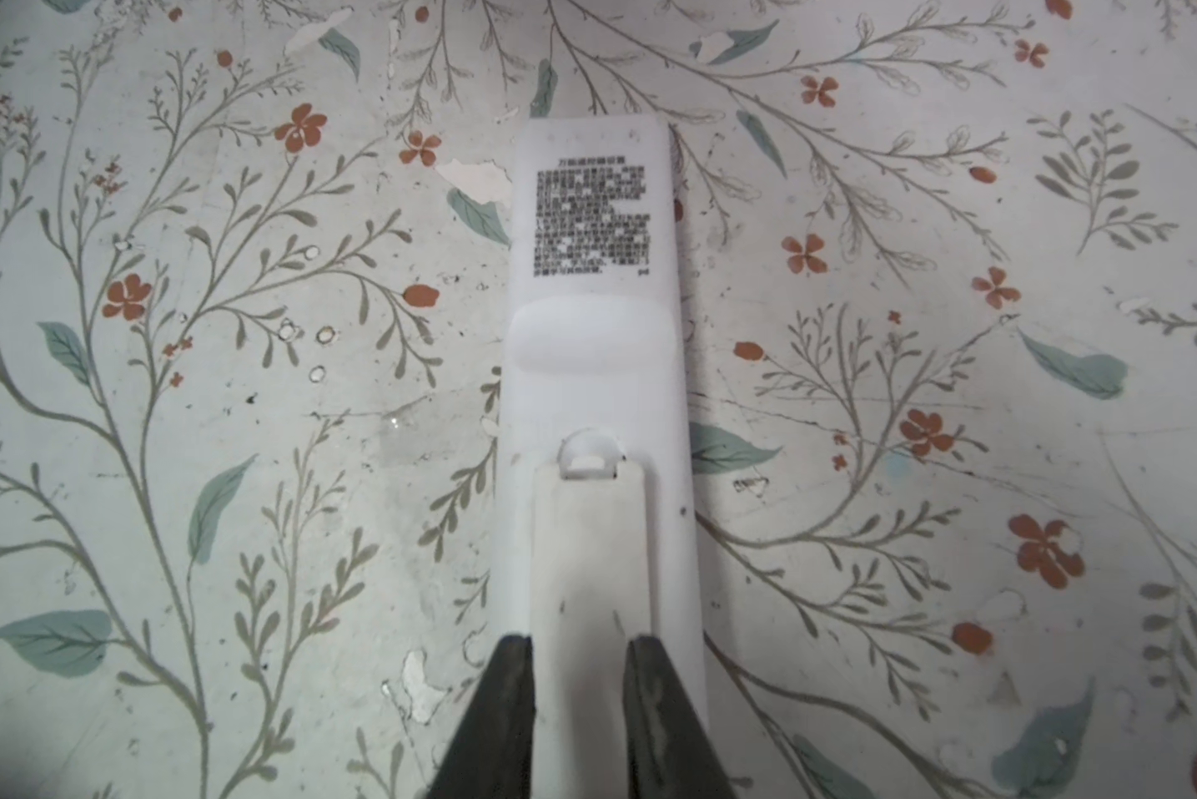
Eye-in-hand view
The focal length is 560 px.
To pick up the printed label, how wide is it across?
(A) 0.033 meters
(B) 0.016 meters
(C) 0.008 meters
(D) 0.068 meters
A
which is nearer, the printed label or the latch
(A) the printed label
(B) the latch
B
What's the distance to the battery cover from the camera position?
(A) 0.518 meters
(B) 1.076 meters
(C) 0.250 meters
(D) 0.120 meters
D
